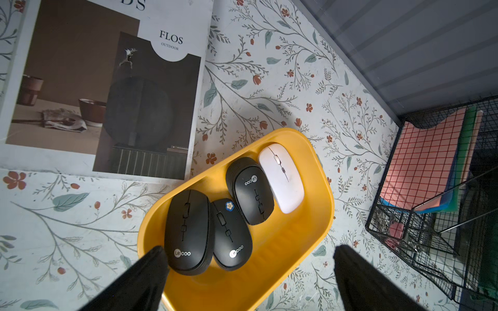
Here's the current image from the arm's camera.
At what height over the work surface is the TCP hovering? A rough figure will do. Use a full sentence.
To bring its tips level with the work surface, the hand must descend 7 inches.

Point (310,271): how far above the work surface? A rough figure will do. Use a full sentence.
Relative to the work surface, the height of point (310,271) is 0 inches.

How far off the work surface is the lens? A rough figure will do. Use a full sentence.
The camera is 11 inches above the work surface.

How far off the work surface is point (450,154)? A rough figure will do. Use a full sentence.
Point (450,154) is 4 inches above the work surface.

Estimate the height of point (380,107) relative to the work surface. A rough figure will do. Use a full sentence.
Measured up from the work surface, point (380,107) is at 0 inches.

